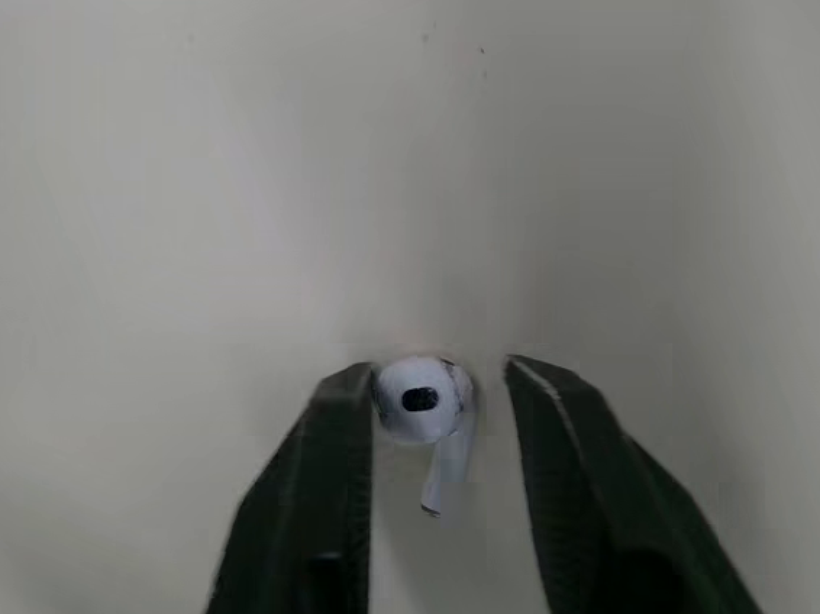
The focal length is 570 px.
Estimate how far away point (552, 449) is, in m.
0.08
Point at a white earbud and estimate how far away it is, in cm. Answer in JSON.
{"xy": [425, 393], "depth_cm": 10.9}
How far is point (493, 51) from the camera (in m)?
0.10
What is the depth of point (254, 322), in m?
0.12
